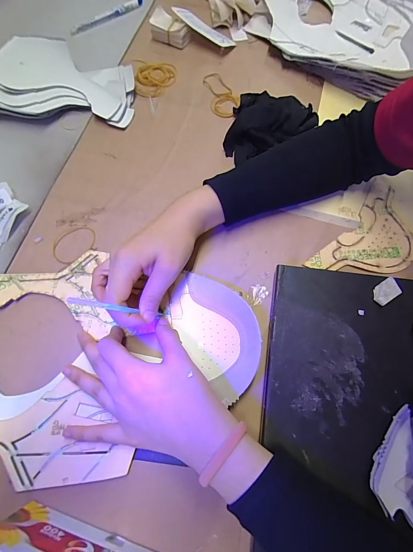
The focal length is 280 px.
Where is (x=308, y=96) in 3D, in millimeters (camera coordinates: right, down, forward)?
(159, -270, 435)

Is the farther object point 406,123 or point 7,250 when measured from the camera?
point 7,250

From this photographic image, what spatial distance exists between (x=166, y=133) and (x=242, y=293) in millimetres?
257

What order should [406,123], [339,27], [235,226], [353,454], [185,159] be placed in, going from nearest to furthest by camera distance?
[353,454] → [406,123] → [235,226] → [185,159] → [339,27]

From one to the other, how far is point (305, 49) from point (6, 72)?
0.43 metres

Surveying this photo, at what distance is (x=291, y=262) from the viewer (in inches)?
12.86

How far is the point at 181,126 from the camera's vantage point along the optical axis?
413mm

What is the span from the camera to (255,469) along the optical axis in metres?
0.19

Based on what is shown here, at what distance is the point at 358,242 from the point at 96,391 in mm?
329

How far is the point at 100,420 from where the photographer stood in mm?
268

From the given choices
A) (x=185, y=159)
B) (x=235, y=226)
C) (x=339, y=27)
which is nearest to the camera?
(x=235, y=226)

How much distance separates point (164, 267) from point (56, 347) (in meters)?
0.15

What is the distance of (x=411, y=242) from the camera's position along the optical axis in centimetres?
32.5

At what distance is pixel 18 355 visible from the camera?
0.30m

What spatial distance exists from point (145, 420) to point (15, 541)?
11.0 cm

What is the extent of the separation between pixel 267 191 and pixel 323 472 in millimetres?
279

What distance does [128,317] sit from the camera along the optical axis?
0.823 ft

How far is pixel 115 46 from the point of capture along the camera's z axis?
50.5cm

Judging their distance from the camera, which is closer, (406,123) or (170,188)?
(406,123)

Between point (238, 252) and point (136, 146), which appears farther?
point (136, 146)

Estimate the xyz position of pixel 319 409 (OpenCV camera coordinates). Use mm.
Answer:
(106, 124, 244)

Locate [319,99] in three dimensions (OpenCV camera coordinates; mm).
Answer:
(176, -266, 433)

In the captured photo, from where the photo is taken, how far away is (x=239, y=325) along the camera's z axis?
294 millimetres
